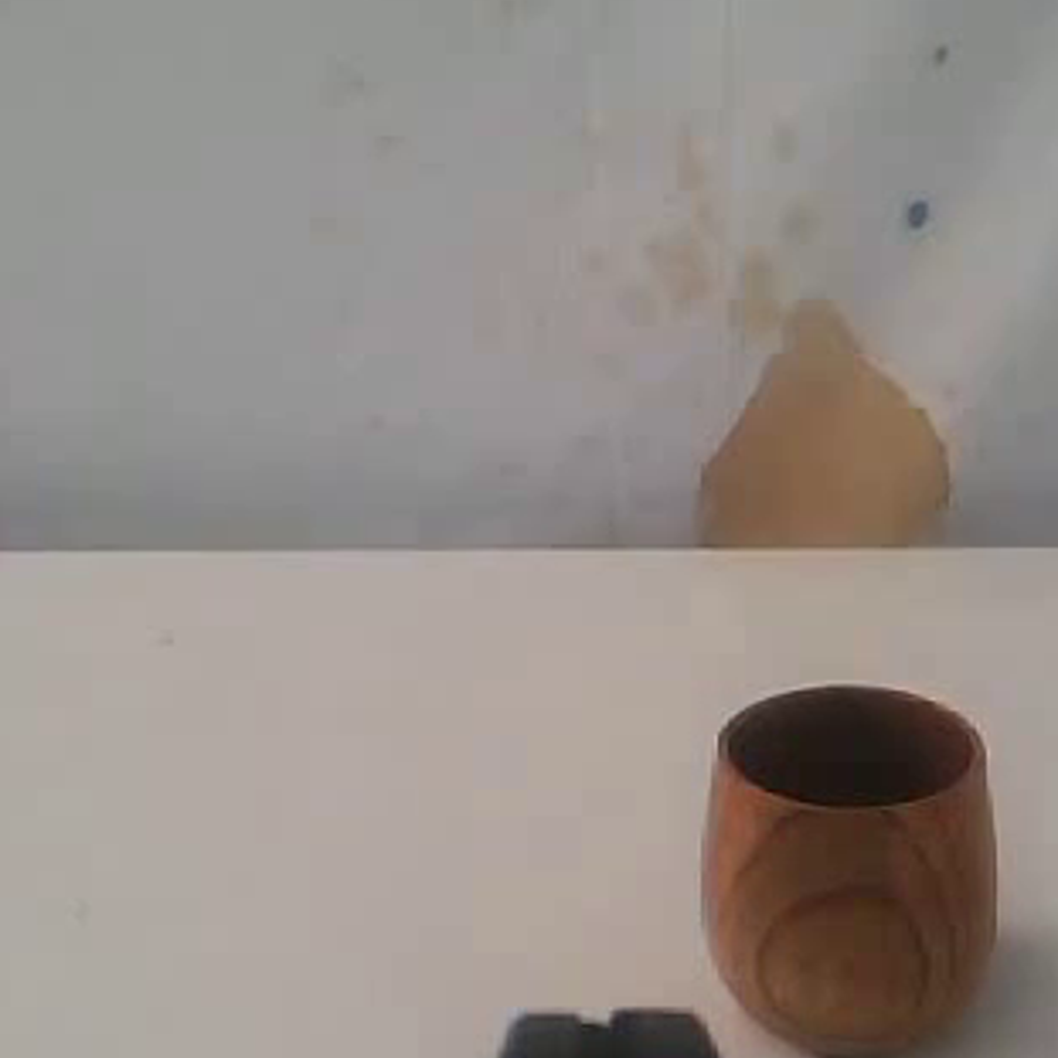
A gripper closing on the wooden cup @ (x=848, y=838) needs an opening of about 72mm.
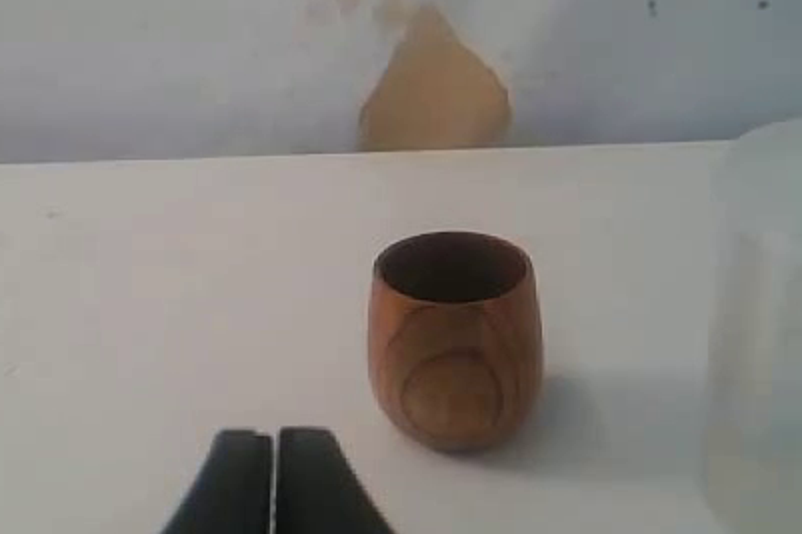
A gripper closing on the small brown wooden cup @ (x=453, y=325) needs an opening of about 70mm.
